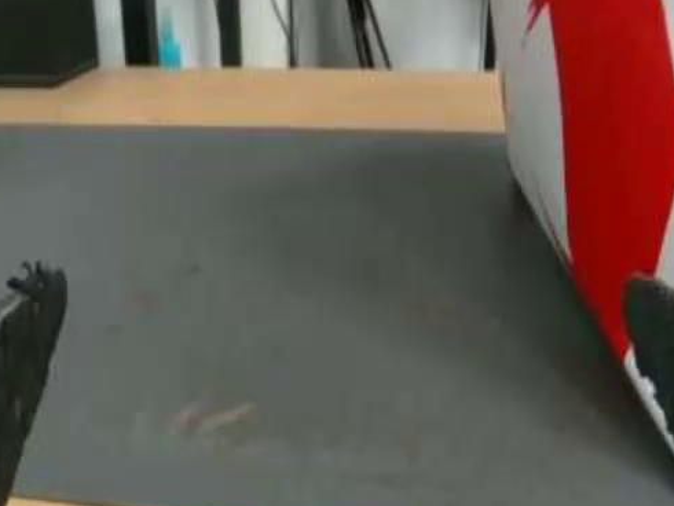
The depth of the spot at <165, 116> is 25 in.
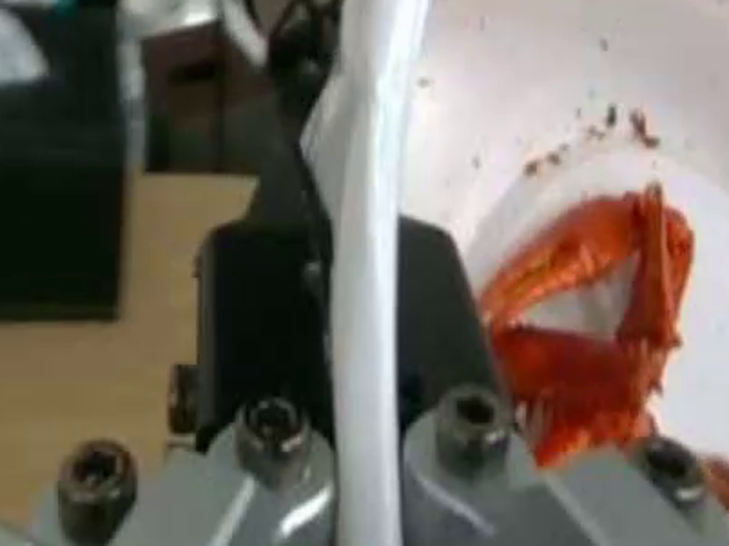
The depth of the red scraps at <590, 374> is 8 in.
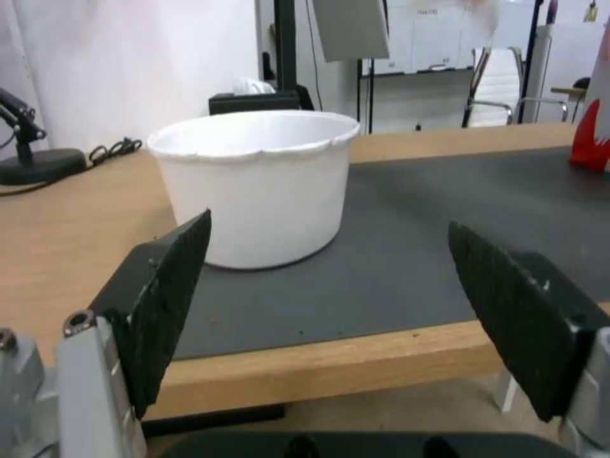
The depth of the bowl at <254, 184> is 10 in.
